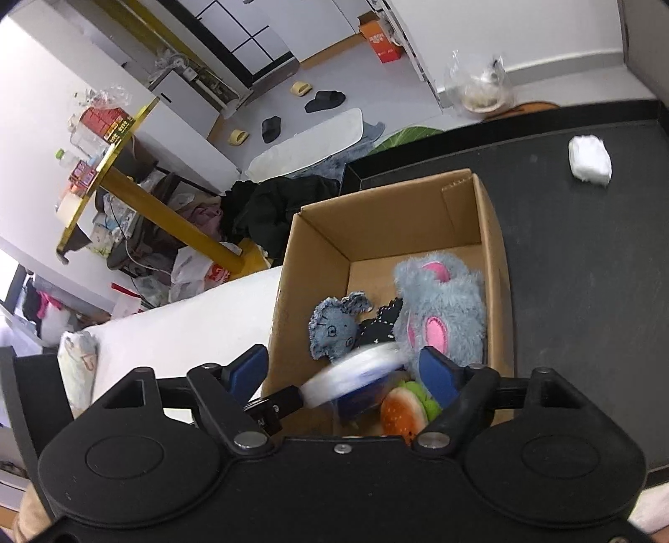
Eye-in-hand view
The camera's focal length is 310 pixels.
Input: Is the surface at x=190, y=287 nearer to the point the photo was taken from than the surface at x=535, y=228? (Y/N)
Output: N
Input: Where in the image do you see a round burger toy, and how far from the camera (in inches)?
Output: x=402, y=412, 7.2 inches
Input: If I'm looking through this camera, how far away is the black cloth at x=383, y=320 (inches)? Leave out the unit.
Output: 9.9
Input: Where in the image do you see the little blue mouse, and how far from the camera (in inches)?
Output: x=335, y=326, 9.4 inches
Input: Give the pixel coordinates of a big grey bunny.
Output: x=443, y=309
